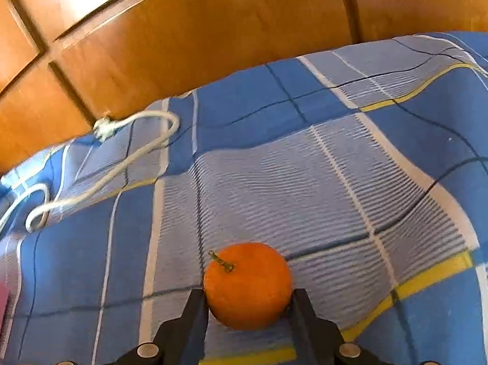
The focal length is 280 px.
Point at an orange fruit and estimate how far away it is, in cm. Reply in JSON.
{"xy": [247, 282], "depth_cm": 10.7}
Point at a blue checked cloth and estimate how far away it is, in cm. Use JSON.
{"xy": [437, 185], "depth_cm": 13.0}
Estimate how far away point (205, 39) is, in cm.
29.8
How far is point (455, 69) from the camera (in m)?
0.18
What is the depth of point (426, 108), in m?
0.18
